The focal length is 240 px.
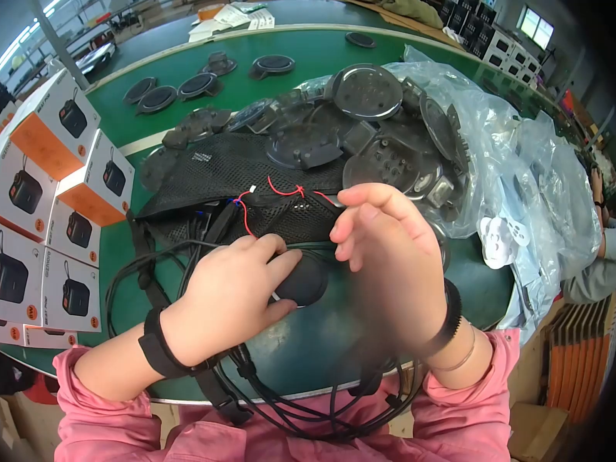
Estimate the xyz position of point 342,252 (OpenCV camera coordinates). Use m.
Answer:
(0.027, 0.017, 0.183)

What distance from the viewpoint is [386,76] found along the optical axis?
250mm

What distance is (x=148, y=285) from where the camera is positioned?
237 mm

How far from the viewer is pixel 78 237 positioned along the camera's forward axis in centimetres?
21.0

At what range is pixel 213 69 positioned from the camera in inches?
16.63

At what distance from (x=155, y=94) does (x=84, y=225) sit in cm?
32.1

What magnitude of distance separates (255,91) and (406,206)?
0.499 meters

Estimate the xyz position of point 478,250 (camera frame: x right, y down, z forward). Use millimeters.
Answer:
(269, 28, 300)

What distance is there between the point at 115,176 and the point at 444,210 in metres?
0.476

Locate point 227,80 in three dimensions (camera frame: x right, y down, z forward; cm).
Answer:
(-16.7, -34.1, 42.9)

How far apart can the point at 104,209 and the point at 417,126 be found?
1.508 ft

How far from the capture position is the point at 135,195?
0.292m

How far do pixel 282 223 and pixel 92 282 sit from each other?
0.283 m

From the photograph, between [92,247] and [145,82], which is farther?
[145,82]

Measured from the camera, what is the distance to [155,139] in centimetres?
32.7

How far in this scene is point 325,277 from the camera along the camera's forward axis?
26.4 centimetres

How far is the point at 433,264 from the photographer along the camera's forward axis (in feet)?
0.475

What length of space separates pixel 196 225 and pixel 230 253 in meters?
0.109

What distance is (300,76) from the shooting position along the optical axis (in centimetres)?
52.0
